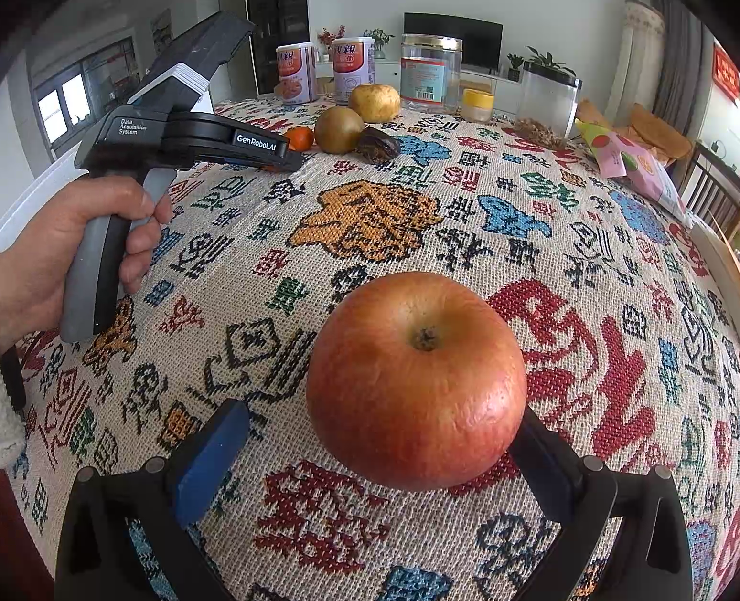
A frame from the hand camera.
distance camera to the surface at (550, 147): 30.4 cm
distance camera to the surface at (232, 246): 17.4 cm
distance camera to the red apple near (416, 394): 6.1 cm
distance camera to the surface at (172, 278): 15.9 cm
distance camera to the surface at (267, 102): 46.9 cm
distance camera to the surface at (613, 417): 9.6 cm
